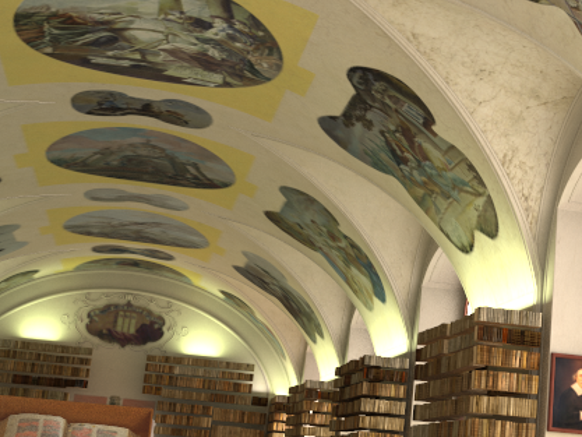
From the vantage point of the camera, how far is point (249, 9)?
53.6ft

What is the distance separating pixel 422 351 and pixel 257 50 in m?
5.22

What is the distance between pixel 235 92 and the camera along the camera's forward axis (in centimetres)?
2000

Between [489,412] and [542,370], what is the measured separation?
1.00 meters

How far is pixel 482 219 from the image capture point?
17616mm

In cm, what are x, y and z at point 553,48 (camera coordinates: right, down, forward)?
(274, -178, 1271)

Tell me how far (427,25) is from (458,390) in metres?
4.99

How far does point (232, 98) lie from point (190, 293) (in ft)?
70.5

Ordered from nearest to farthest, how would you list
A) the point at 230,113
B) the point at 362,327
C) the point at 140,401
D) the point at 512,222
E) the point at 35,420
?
the point at 35,420
the point at 512,222
the point at 230,113
the point at 362,327
the point at 140,401

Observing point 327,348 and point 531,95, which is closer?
point 531,95

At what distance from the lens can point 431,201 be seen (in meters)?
19.1

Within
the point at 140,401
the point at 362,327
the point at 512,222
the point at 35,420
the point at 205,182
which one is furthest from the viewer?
the point at 140,401

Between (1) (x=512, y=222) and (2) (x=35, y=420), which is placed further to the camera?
(1) (x=512, y=222)

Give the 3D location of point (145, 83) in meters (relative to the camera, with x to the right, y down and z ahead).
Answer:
(-2.34, -2.21, 20.48)

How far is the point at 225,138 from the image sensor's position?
900 inches

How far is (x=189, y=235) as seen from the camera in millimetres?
33111

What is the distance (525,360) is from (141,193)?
15.0 m

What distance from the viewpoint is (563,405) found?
15.7m

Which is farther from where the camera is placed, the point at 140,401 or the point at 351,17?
the point at 140,401

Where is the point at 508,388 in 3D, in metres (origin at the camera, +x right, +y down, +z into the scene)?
(2.78, 2.18, 15.72)

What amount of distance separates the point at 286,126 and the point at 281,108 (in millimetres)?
811

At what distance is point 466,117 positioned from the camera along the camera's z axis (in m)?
15.8

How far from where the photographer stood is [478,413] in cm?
1597
